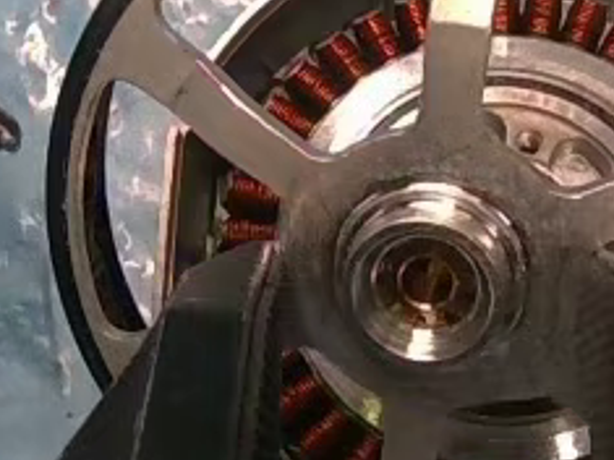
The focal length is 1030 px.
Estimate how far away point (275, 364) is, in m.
0.079
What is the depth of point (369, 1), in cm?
12.3
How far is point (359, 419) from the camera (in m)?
0.108
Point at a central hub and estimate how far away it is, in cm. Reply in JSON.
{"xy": [429, 267], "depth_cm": 9.8}
